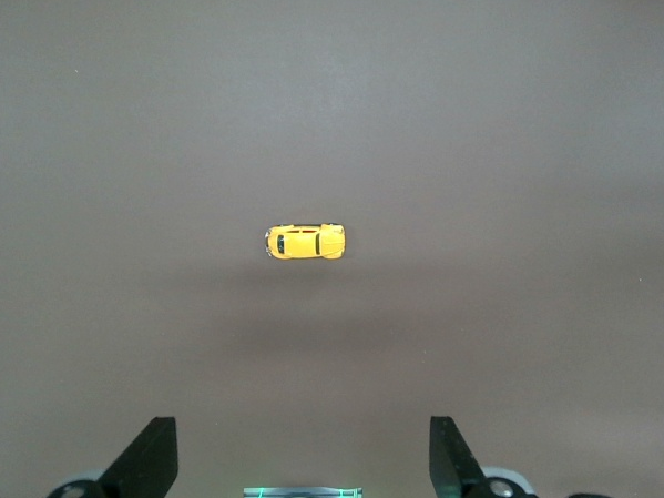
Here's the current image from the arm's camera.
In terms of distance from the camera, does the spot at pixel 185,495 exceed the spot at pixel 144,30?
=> Yes.
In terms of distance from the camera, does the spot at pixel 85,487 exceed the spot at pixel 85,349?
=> No.
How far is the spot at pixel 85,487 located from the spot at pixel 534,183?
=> 627 mm.
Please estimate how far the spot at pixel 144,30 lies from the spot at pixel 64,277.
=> 356 mm.
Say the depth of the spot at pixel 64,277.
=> 610 mm.
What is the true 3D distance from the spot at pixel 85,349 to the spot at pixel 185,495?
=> 288 mm.
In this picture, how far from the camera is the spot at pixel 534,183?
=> 604 mm.
